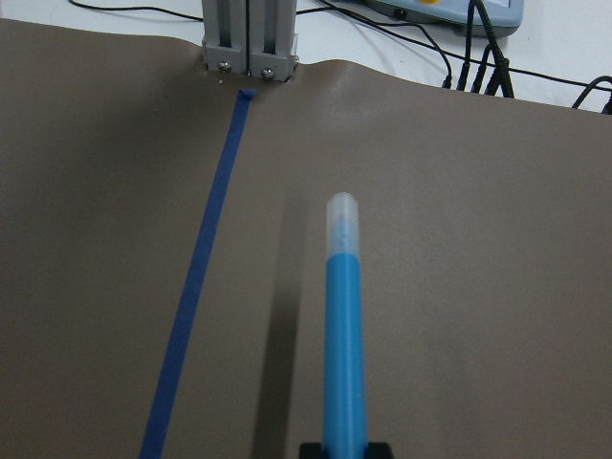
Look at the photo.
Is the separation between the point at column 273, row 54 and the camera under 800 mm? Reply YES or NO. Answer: YES
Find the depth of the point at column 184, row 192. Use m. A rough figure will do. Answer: 0.28 m
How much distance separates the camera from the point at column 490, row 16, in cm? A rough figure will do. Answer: 55 cm
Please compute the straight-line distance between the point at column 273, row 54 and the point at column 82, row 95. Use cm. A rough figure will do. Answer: 14 cm
